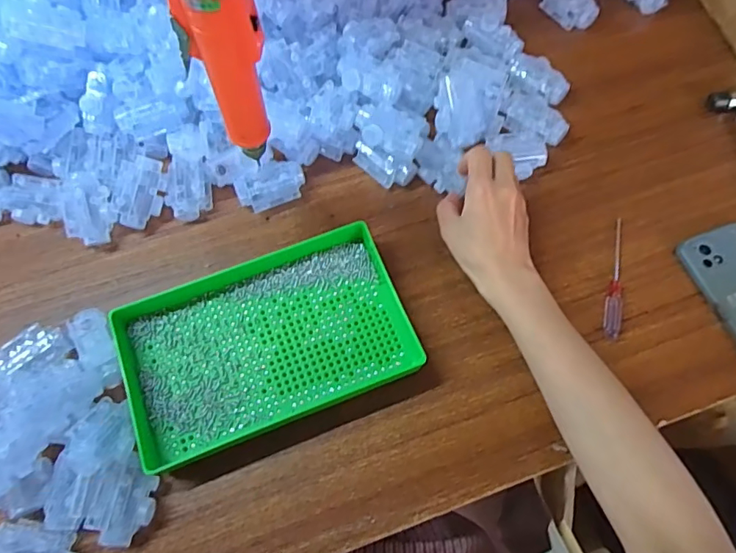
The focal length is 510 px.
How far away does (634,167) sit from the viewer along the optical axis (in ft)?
1.788

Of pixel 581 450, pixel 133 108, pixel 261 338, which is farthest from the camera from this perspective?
pixel 133 108

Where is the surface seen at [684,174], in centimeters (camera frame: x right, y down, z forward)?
(33.1, -10.7, 54.2)

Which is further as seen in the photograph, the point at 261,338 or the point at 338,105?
the point at 338,105

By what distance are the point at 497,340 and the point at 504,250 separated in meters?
0.091

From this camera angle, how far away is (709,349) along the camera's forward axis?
47.2 cm

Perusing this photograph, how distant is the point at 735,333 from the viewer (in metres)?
0.473

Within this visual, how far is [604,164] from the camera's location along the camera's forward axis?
1.796ft

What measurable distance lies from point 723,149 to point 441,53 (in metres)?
0.318

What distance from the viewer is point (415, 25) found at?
58.8cm

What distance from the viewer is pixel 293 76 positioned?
0.516 metres

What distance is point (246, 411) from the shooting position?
43.5cm

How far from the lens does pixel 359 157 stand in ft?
1.789

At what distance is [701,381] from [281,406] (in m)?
0.375

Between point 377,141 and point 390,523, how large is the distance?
0.345m

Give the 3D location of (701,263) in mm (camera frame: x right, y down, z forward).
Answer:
(320, -12, 495)

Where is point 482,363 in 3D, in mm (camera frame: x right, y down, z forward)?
(104, 79, 467)

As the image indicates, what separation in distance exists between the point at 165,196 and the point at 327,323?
0.210 meters

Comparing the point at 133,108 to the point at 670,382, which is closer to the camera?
the point at 670,382

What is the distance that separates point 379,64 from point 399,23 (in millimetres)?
80

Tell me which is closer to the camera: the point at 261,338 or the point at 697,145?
the point at 261,338

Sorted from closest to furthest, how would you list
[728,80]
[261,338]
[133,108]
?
[261,338] < [133,108] < [728,80]

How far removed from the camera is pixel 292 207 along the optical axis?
1.731ft
